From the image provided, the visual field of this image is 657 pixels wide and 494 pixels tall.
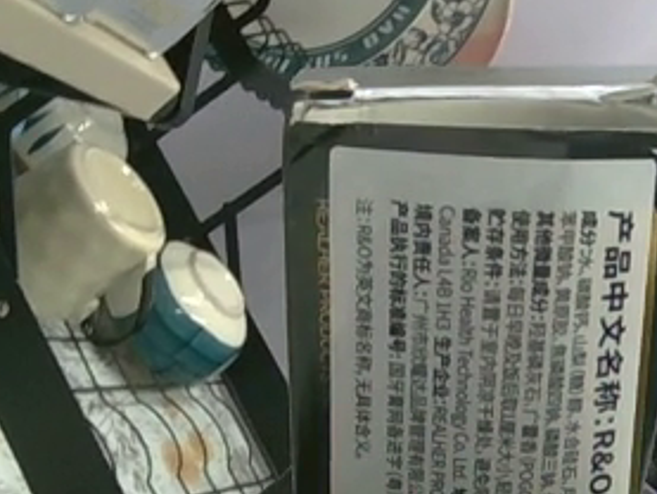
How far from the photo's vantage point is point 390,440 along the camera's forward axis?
0.10 meters

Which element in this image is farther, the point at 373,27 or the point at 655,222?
the point at 373,27

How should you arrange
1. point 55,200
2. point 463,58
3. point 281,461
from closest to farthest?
1. point 55,200
2. point 463,58
3. point 281,461

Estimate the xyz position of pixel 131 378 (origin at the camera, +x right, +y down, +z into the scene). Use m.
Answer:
(-0.145, 0.100, 0.717)

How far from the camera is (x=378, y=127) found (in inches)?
3.77

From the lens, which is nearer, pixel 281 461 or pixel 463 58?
pixel 463 58

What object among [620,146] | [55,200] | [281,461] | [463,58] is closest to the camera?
[620,146]

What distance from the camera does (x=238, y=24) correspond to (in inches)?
20.75

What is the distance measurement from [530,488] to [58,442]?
45.4cm

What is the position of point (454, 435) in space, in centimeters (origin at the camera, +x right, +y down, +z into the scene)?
(1.4, 2.0, 9.9)

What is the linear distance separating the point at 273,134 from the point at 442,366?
2.418ft

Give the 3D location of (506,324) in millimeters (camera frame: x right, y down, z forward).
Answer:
(19, 8, 97)

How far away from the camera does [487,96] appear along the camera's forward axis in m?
0.10

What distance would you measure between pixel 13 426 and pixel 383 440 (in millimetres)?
469

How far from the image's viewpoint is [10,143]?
0.57 meters

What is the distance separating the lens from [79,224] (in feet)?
1.94

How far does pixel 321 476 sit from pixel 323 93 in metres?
0.04

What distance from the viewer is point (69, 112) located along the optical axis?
729 millimetres

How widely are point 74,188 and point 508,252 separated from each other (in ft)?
1.72

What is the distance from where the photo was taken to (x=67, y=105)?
0.73m

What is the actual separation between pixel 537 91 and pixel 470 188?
0.47 inches

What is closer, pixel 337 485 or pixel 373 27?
pixel 337 485

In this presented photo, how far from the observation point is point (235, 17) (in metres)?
0.54
